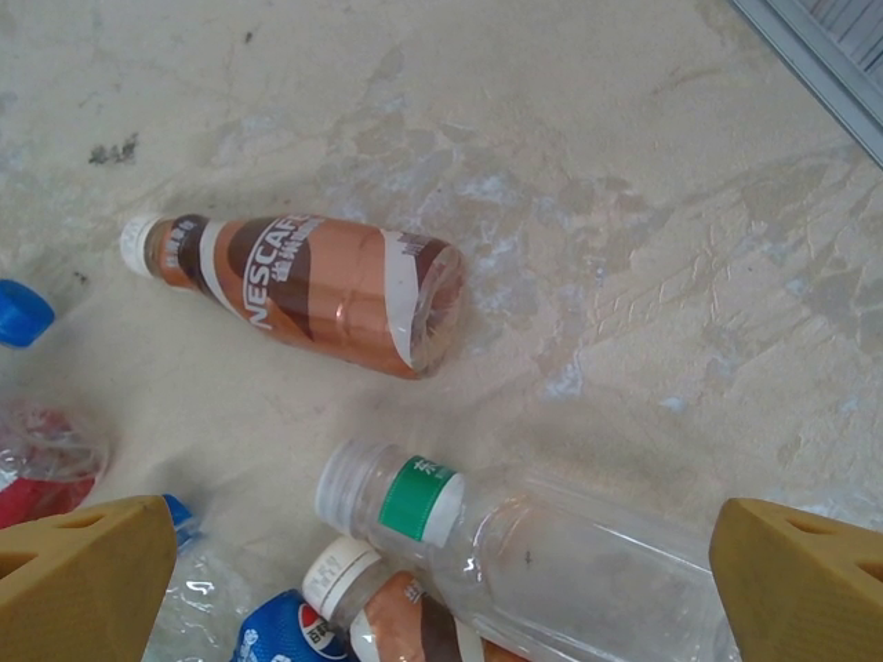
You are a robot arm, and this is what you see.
Operator: Could you estimate the x, y, z coordinates of the green label relative to the camera? I'd like them in inches, and the axes are x right, y down, z forward.
Robot: (-0.4, 2.5, 7.9)
Operator: What are the coordinates, in inches, of the brown Nescafe bottle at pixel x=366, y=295 in a camera-centered frame with axes x right, y down, z forward?
Robot: (-1.0, -0.5, 7.8)
